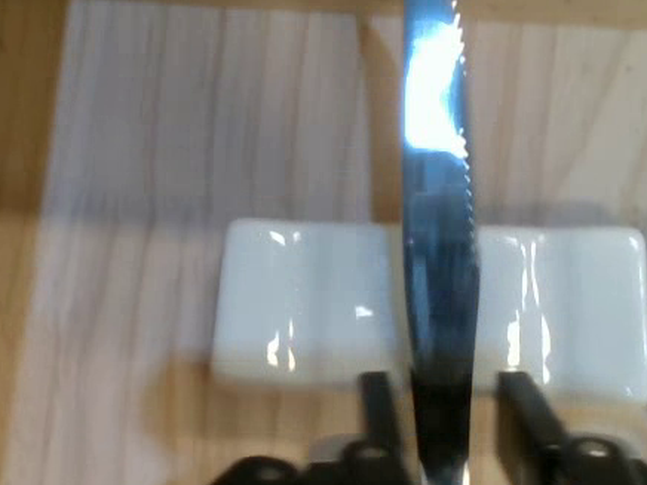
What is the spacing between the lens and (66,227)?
0.253 meters

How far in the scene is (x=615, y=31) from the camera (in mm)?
248

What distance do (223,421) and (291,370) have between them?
0.032 m

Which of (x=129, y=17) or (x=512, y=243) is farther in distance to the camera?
(x=129, y=17)

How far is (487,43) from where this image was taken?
9.87 inches

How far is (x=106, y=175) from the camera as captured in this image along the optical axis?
0.832 ft

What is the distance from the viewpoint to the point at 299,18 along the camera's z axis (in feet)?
0.837

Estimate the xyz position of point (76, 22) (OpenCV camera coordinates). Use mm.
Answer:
(-72, -64, 260)

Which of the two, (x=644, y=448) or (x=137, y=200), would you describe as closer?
(x=644, y=448)

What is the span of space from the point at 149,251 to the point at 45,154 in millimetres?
42

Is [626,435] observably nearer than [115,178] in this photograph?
Yes

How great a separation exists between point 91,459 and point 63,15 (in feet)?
0.417

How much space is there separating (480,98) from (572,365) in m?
0.078

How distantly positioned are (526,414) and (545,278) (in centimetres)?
7.1

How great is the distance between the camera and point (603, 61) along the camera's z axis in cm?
24.7

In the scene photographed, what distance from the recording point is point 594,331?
0.218 metres

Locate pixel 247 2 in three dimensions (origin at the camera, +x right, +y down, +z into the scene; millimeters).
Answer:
(-21, -67, 252)

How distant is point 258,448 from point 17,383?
0.071 metres

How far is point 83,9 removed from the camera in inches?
10.24

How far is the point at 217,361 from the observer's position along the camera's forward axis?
0.223m

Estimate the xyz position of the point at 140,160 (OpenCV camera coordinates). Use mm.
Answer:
(-52, -23, 253)
